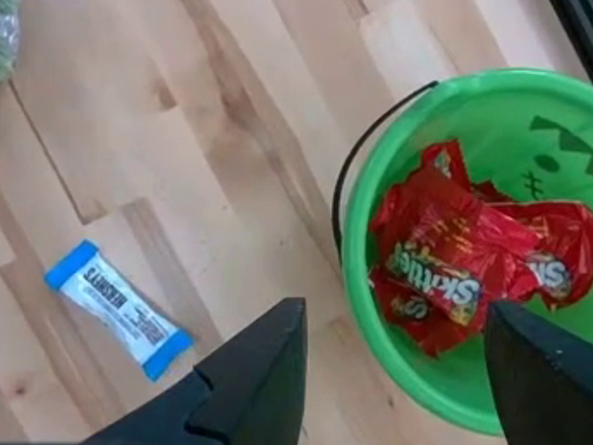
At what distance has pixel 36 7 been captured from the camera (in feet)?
1.24

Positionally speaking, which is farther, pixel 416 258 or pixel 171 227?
pixel 171 227

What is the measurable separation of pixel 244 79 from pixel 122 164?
0.10 metres

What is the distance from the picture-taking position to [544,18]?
0.39m

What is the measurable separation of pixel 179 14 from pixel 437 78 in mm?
178

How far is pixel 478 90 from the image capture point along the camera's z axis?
9.61 inches

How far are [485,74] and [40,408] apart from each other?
0.32 m

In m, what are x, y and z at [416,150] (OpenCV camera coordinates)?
(0.065, -0.039, 0.294)

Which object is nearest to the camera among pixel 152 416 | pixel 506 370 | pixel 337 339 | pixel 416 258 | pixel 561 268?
pixel 152 416

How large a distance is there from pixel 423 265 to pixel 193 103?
193 mm

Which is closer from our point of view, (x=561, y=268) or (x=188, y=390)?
(x=188, y=390)

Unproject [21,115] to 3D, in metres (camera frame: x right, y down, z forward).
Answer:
(-0.172, -0.067, 0.372)

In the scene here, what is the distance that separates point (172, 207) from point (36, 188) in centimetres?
8.4

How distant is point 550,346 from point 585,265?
0.25 meters

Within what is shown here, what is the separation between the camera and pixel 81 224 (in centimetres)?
36.8

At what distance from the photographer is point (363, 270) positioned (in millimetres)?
237

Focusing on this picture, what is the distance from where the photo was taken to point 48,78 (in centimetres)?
37.5

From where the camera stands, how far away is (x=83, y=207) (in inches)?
14.53

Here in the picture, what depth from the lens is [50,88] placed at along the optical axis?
14.73 inches

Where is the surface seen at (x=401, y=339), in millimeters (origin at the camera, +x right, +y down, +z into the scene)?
(57, 63, 296)

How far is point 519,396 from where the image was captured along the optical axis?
0.286 feet

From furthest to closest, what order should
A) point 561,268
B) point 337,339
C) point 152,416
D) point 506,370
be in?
1. point 337,339
2. point 561,268
3. point 506,370
4. point 152,416

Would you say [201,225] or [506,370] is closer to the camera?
[506,370]
